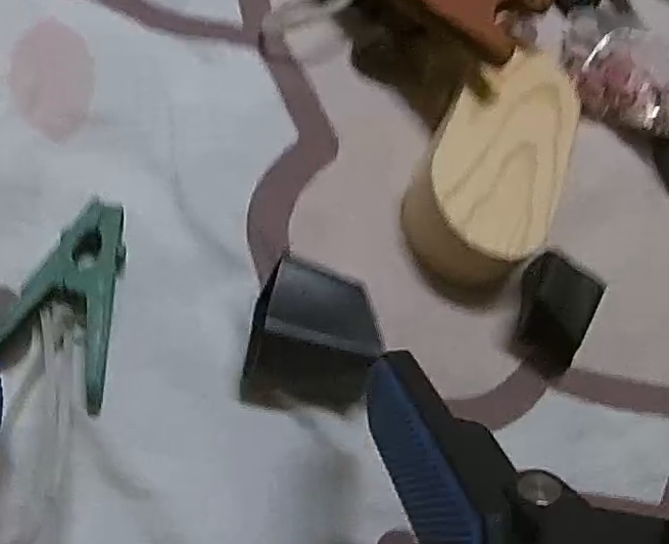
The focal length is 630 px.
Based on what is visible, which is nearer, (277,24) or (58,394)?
(58,394)

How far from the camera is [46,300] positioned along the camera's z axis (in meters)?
0.138

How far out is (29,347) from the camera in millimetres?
136

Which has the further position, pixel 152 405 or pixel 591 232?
pixel 591 232

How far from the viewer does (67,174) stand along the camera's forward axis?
158 millimetres

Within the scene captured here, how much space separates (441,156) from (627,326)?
0.093 m

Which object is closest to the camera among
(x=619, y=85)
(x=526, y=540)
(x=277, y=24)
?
(x=526, y=540)

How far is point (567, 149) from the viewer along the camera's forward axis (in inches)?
7.79

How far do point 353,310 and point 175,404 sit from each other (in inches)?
1.88

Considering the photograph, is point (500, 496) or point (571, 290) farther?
point (571, 290)

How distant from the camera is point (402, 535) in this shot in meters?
0.148

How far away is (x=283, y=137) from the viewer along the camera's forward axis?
0.187 meters

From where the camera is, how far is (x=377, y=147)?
19.7cm

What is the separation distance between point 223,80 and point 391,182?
6.2 cm

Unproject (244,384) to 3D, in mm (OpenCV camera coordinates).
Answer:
(-21, 28, 152)

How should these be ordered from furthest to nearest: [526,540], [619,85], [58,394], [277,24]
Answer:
[619,85], [277,24], [58,394], [526,540]

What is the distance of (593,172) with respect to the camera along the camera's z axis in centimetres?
22.7

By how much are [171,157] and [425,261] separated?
81 mm

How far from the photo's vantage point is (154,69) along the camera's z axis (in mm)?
182

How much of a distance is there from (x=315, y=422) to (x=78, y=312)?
0.064 metres

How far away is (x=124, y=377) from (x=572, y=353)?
0.412 ft

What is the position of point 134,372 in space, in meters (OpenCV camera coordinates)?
(-0.047, 0.025, 0.144)

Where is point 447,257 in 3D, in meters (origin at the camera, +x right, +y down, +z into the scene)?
(0.033, -0.004, 0.179)
